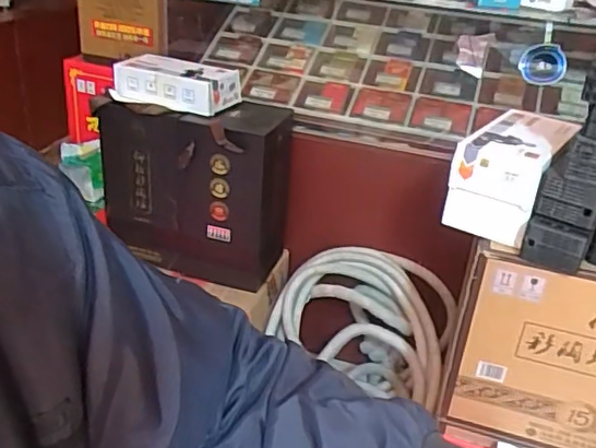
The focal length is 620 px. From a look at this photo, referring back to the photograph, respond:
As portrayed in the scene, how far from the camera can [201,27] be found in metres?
1.471

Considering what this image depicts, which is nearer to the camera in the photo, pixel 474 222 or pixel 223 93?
pixel 474 222

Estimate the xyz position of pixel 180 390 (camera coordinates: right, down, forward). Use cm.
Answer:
(-6.3, 9.0, 33.4)

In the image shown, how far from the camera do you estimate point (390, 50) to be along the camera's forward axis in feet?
4.552

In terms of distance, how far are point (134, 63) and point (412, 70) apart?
591 millimetres

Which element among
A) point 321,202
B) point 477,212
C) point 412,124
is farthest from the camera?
point 321,202

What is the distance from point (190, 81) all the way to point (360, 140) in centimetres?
37.1

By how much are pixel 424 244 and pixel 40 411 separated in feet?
3.734

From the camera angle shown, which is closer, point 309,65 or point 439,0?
point 439,0

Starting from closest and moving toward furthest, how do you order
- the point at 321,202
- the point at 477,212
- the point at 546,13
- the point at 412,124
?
1. the point at 477,212
2. the point at 546,13
3. the point at 412,124
4. the point at 321,202

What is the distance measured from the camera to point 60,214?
27.9 cm

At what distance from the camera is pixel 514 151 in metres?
0.854

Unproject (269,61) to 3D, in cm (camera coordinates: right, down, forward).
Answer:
(-6.4, -36.1, 138.1)

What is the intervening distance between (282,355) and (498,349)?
1.953 feet

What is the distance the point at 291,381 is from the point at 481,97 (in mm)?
1065

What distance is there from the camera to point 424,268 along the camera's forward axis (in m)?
1.362

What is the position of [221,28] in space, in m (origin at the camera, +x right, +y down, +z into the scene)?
(-0.183, -0.463, 1.473)

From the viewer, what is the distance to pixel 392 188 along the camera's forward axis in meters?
1.325

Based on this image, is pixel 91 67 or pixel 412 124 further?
pixel 91 67

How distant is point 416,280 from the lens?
1382 mm

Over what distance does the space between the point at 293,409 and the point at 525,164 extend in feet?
1.916

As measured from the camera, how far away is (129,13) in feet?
4.386

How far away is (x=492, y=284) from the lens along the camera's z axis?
2.856 ft
